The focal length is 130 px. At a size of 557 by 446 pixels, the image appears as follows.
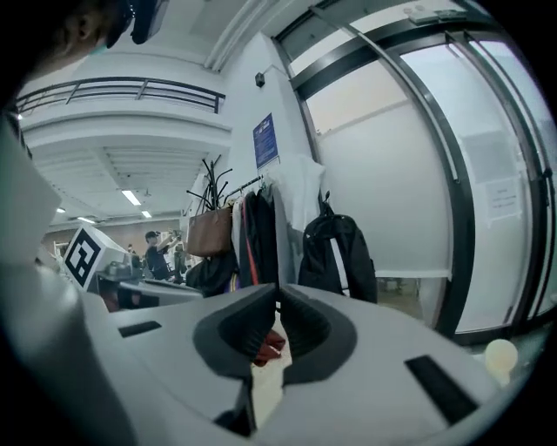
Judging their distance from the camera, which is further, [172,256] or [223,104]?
[172,256]

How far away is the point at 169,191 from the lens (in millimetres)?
2882

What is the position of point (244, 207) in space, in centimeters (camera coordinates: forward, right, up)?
(76.2, -19.5, 8.0)

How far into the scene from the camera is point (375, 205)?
2.690ft

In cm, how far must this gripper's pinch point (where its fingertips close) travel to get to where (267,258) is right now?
61.3

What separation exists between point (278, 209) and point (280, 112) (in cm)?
88.6

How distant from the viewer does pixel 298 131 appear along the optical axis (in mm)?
954

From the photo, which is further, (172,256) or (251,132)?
(172,256)

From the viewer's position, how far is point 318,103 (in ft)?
3.37

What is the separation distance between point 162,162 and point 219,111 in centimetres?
138.2

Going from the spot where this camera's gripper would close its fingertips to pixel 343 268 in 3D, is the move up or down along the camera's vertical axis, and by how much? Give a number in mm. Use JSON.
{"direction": "down", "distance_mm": 142}

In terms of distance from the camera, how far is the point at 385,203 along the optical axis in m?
0.77

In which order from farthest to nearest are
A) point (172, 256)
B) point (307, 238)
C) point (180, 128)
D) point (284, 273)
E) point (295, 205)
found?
1. point (172, 256)
2. point (180, 128)
3. point (295, 205)
4. point (284, 273)
5. point (307, 238)

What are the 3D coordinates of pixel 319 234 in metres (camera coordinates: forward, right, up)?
(0.553, 0.181, -0.059)

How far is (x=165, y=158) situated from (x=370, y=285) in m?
3.05

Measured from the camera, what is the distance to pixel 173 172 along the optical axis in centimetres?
225.8

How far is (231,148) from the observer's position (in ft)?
5.18

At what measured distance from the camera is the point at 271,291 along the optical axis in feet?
0.32

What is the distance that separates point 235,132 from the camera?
4.898 feet

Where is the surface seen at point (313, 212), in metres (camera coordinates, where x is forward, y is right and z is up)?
(0.622, 0.173, 0.040)

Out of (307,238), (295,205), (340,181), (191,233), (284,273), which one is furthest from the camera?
(340,181)

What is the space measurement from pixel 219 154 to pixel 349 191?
1.87m

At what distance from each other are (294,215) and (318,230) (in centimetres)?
17.7

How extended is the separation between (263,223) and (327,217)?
1.123ft

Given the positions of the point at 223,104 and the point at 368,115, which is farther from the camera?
the point at 223,104

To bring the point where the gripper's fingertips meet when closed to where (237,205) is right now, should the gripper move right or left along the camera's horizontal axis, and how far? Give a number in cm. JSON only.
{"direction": "left", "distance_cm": 28.0}

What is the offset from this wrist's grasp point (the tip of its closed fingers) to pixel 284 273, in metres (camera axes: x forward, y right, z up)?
(0.505, 0.037, -0.202)
